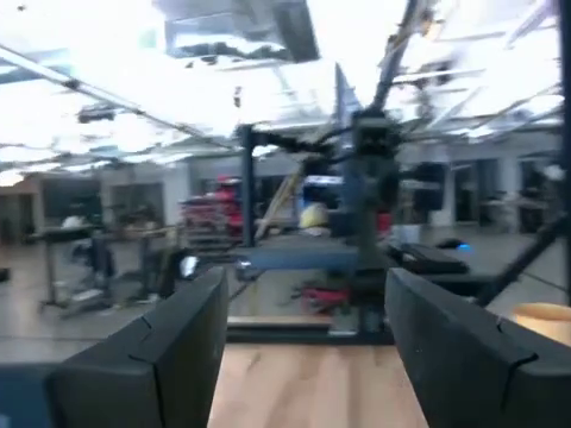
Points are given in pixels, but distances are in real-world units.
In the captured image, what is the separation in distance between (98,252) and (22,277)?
1.099m

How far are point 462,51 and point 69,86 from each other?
4.075m

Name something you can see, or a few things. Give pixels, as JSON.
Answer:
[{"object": "orange cup", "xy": [546, 321]}]

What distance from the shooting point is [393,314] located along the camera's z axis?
0.332 ft

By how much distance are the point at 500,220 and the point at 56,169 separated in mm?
4707

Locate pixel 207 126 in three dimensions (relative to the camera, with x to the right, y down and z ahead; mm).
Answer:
(-886, -989, 4347)

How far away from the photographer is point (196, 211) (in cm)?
377.9

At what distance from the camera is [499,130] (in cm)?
403.1

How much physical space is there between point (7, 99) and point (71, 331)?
2.820 meters

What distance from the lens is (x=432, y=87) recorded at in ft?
13.003

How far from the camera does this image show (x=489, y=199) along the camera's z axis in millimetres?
3808

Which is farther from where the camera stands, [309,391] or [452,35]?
[452,35]

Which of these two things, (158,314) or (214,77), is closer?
(158,314)

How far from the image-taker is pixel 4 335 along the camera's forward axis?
2.703 m

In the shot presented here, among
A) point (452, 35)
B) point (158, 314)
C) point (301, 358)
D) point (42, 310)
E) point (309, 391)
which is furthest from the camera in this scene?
point (452, 35)

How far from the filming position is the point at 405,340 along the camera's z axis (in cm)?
9.4

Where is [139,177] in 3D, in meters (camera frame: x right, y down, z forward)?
(-1.662, -0.413, 4.334)

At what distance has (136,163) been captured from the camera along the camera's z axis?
170.51 inches
